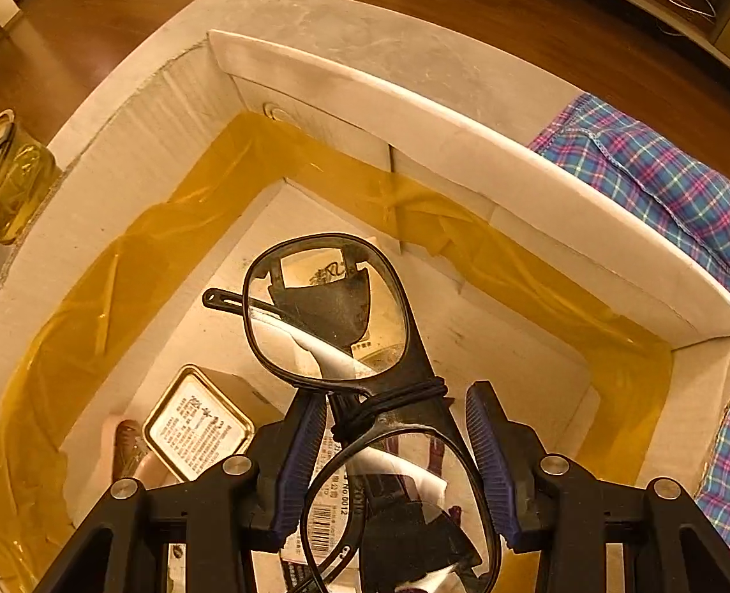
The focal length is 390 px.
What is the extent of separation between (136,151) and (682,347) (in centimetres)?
22.3

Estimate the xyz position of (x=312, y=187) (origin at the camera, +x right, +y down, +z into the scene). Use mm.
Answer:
(-29, -59, 206)

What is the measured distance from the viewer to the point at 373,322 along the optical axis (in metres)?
0.11

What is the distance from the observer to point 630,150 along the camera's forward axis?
0.666 feet

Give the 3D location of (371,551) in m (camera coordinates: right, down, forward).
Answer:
(0.000, 0.063, 0.081)

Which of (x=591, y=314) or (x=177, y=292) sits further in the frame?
(x=177, y=292)

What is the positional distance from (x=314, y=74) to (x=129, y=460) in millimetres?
219

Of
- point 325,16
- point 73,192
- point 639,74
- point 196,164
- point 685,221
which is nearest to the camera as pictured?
point 73,192

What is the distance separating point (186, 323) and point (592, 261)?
198 millimetres

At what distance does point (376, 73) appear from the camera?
0.26 meters

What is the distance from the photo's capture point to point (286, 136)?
165mm

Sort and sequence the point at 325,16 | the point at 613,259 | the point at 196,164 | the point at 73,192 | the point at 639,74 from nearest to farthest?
the point at 613,259 < the point at 73,192 < the point at 196,164 < the point at 325,16 < the point at 639,74

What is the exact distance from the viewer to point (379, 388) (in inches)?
4.04

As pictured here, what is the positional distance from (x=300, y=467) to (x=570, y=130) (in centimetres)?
25.9

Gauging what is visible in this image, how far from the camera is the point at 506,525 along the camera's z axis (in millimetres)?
65

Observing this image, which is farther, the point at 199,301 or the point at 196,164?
the point at 199,301

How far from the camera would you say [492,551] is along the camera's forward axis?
3.11 inches

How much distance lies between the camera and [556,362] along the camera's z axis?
0.18 metres

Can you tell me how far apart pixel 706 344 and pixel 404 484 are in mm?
104

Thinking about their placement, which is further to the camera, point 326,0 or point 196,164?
point 326,0

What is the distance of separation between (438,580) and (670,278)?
0.10 meters

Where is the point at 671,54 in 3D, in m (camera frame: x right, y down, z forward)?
(0.965, -0.778, 0.779)

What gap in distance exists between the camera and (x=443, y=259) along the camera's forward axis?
0.19m
